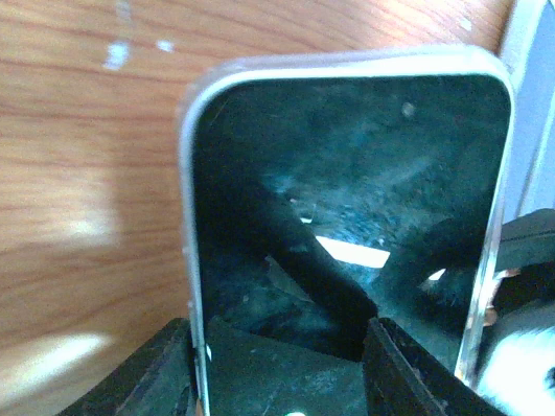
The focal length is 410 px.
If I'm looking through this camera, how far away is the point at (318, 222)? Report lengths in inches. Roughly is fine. Somewhere near 3 inches.
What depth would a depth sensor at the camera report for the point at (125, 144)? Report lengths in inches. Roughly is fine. Its depth is about 3 inches.
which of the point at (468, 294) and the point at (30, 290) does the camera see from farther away The more distant is the point at (468, 294).
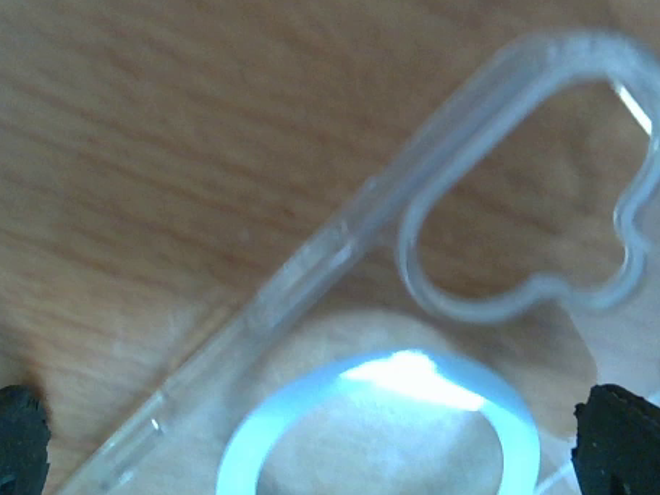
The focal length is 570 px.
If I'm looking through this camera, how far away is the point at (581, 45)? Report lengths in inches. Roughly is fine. Somewhere near 3 inches.
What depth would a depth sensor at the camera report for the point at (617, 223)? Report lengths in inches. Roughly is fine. Its depth is about 4 inches.
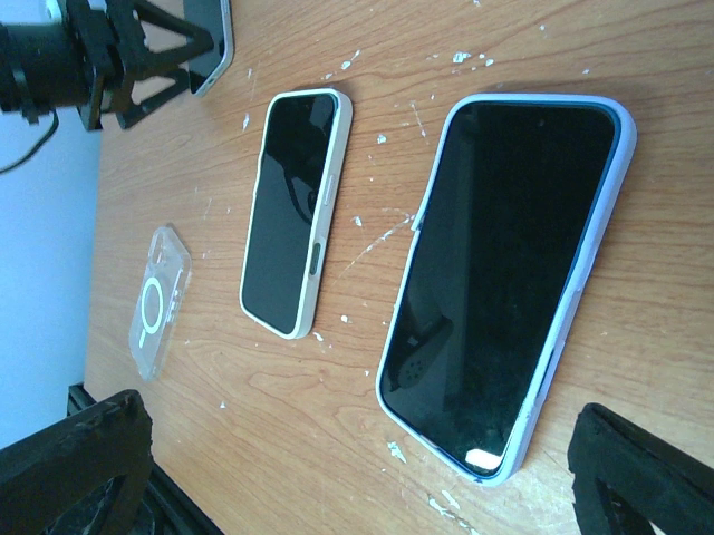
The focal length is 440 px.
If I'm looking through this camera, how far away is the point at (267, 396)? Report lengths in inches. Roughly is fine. Somewhere near 12 inches.
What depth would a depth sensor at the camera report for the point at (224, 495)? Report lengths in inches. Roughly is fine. Its depth is about 13 inches.
